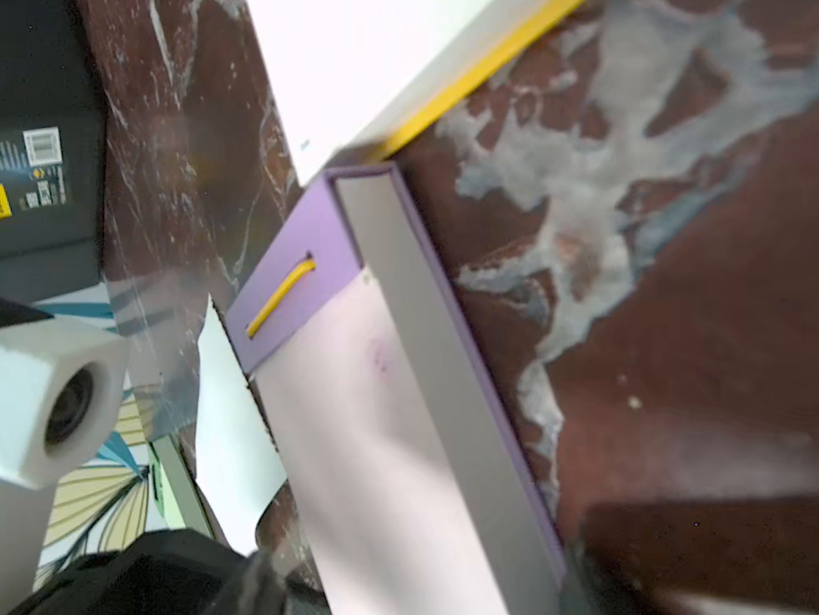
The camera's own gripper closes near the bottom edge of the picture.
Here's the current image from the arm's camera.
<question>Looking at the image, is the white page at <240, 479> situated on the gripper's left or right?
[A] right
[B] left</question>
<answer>B</answer>
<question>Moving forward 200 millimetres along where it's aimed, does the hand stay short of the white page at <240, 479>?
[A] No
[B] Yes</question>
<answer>A</answer>
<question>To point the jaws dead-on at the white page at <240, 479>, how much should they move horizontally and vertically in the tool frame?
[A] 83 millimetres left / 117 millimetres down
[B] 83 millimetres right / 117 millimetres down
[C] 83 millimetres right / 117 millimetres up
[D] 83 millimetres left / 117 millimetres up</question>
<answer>A</answer>
